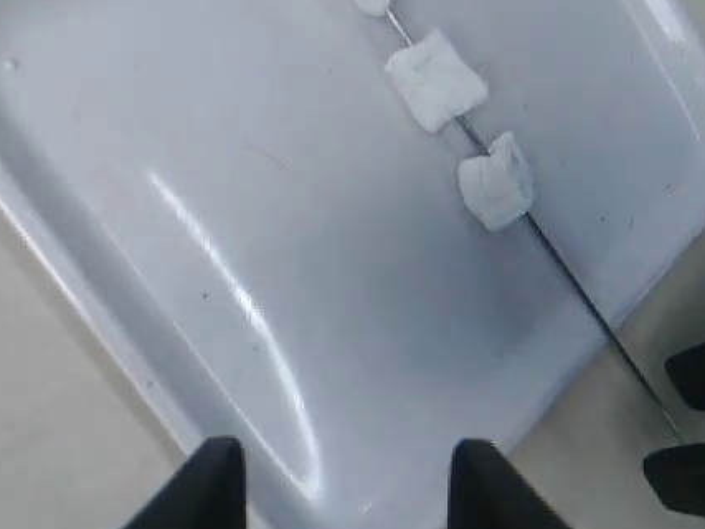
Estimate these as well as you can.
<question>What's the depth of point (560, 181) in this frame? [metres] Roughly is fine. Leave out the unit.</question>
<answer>0.29</answer>
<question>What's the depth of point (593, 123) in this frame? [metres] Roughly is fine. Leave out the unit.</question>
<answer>0.31</answer>
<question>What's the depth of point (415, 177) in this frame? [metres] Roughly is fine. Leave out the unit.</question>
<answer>0.26</answer>
